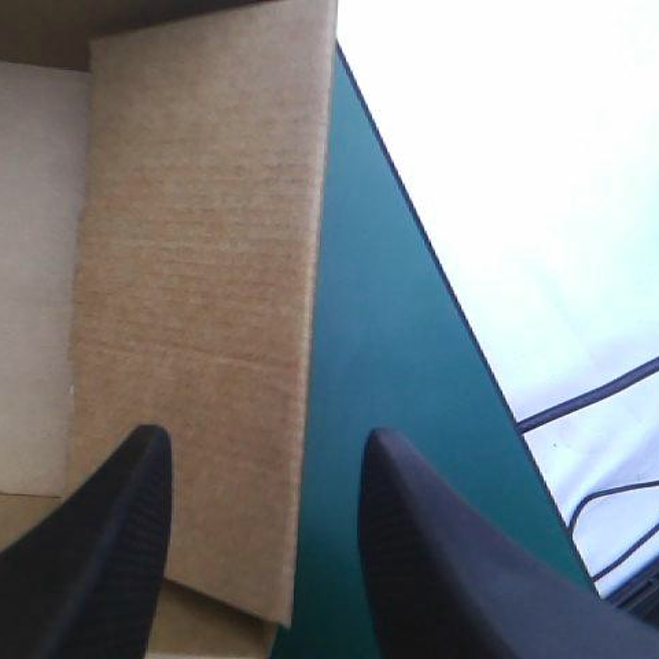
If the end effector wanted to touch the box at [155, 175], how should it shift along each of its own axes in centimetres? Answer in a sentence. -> The end effector reaches the box with its fingertips after moving 3.8 cm to the left, 2.9 cm up and 13.5 cm forward.
